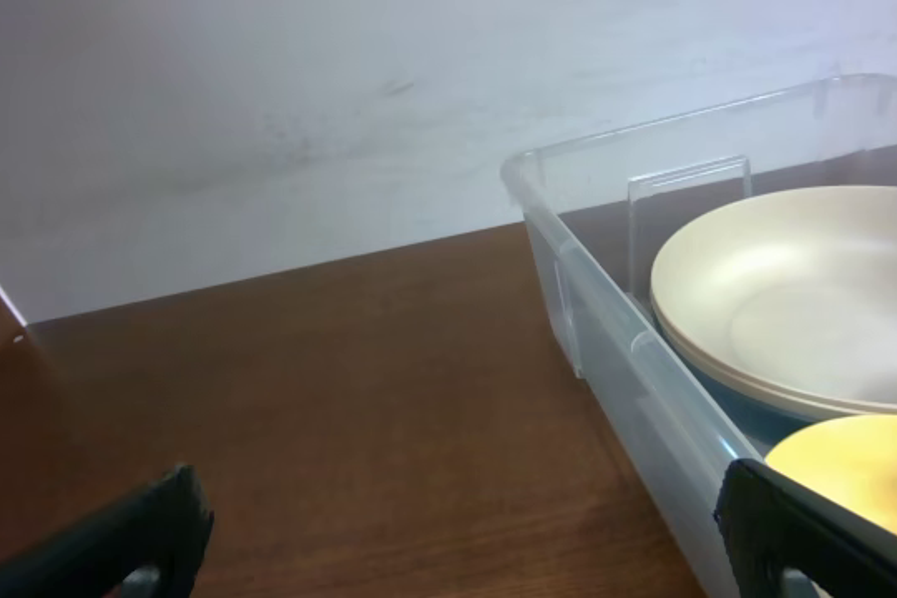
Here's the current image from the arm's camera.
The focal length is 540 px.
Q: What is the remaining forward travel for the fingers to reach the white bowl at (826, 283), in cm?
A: 25.2cm
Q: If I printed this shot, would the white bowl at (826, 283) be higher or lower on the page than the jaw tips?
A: higher
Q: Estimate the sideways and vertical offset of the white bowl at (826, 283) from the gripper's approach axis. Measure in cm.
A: right: 23.6cm, down: 7.3cm
